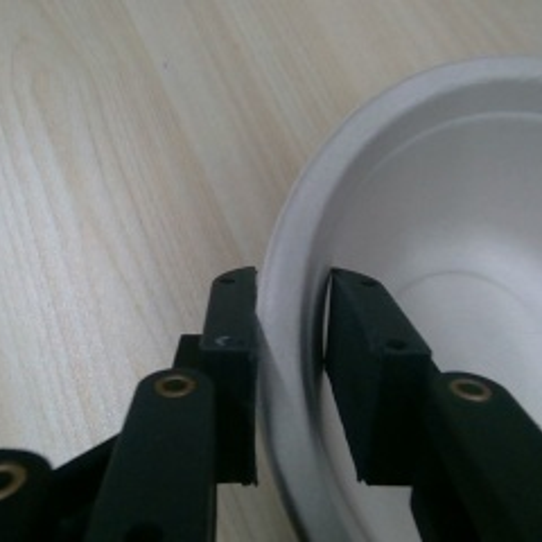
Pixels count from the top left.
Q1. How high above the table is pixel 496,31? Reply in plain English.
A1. Measured up from the table, pixel 496,31 is at 0 centimeters.

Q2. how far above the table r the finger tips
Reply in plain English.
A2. The tool tip's height over the table is 3 centimeters.

